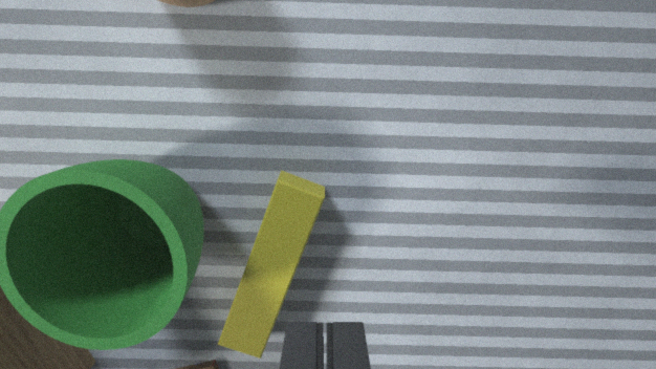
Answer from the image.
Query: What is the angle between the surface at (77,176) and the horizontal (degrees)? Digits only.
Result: 0
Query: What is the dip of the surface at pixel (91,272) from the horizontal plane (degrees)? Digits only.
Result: 81
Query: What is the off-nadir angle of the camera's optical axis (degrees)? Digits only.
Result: 12
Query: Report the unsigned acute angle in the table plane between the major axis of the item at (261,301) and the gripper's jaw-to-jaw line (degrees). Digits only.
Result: 69
